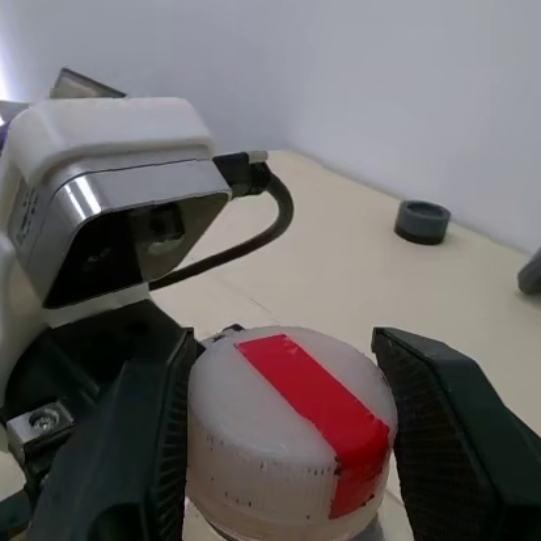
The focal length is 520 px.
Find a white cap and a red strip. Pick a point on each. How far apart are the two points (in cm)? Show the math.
White cap: pixel (292, 411), depth: about 8.4 cm
Red strip: pixel (315, 394), depth: about 8.7 cm
Offset across the image: about 0.5 cm
Depth offset = 8.7 - 8.4 = 0.3 cm
Distance = sqrt(offset across the image^2 + depth offset^2) = sqrt(0.5^2 + 0.3^2) = 0.6 cm
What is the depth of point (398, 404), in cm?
9.0
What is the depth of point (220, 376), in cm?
9.2
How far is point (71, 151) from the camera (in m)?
0.10
